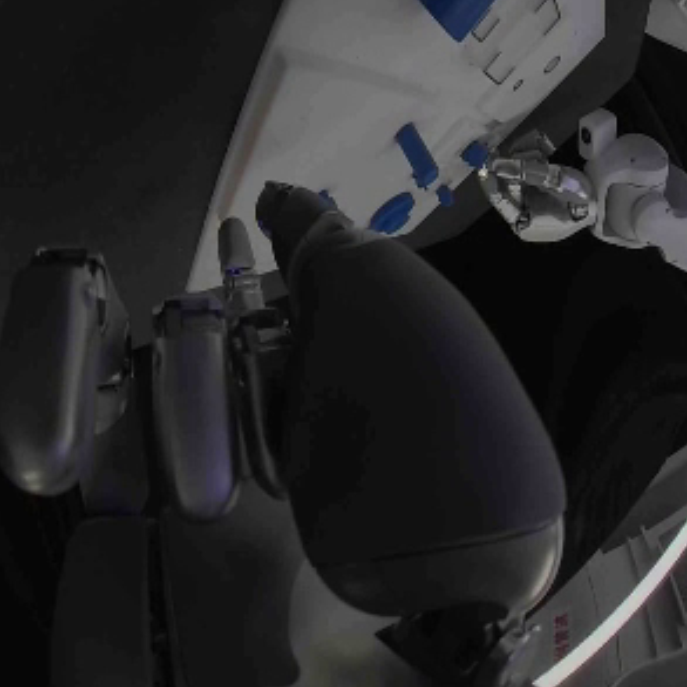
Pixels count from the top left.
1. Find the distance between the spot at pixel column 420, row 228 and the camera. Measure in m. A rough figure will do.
Around 0.59 m.
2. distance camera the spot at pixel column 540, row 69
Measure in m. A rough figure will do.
Around 0.23 m.
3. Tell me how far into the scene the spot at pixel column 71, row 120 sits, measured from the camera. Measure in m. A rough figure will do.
Around 0.09 m.
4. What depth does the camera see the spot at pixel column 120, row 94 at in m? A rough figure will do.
Around 0.09 m.
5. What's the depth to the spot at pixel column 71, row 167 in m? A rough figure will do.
Around 0.10 m.
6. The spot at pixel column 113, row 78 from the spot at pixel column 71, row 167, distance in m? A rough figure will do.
Around 0.05 m.
